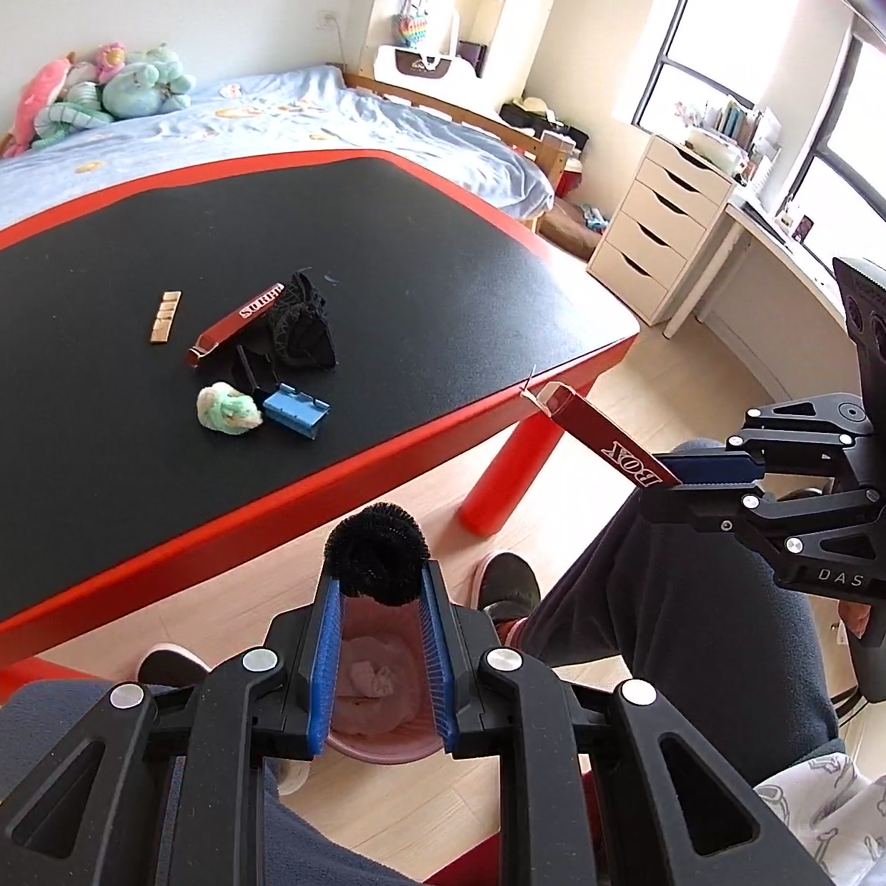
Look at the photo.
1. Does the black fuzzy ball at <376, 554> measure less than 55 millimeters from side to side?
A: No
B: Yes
B
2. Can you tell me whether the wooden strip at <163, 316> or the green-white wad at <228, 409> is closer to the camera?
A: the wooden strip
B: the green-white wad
B
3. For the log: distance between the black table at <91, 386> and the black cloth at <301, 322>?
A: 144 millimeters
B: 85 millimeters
A
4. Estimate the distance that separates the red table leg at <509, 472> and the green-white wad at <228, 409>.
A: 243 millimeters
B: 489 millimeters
B
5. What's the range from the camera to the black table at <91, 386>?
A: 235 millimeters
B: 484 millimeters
A
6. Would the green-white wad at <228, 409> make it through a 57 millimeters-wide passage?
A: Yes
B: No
A
